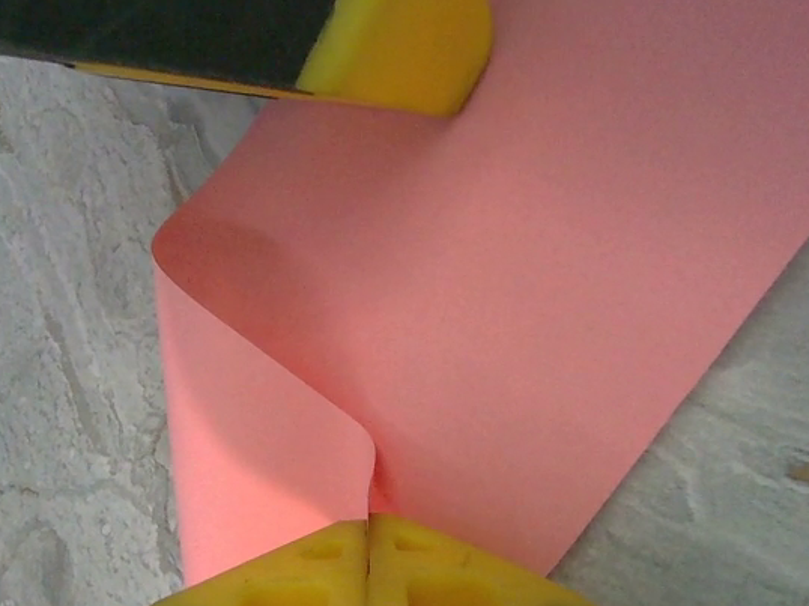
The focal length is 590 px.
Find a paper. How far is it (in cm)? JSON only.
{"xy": [504, 283], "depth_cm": 9.3}
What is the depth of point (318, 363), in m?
0.110
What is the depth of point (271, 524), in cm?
11.2
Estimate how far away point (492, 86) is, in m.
0.096
